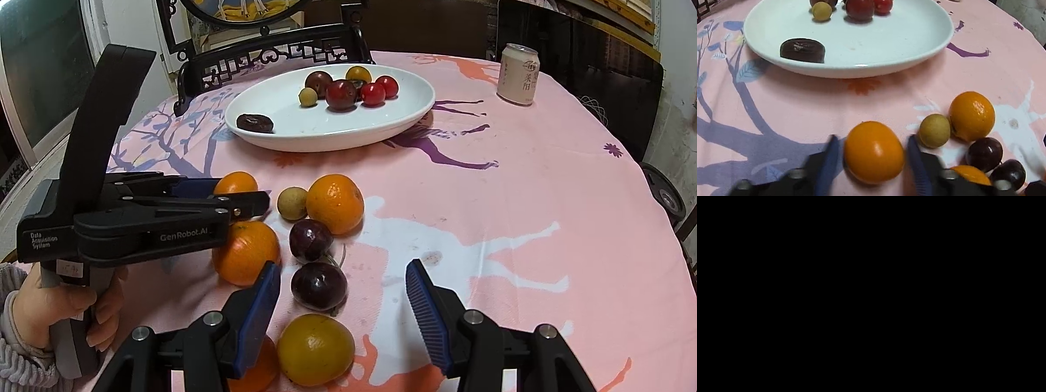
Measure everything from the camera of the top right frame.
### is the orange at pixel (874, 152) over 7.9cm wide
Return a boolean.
false

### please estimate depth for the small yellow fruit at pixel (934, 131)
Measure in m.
Close to 0.12m.

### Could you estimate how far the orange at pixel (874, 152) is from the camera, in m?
It's 0.10m away.

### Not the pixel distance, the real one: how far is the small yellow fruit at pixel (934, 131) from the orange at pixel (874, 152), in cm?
Best guess: 5cm.

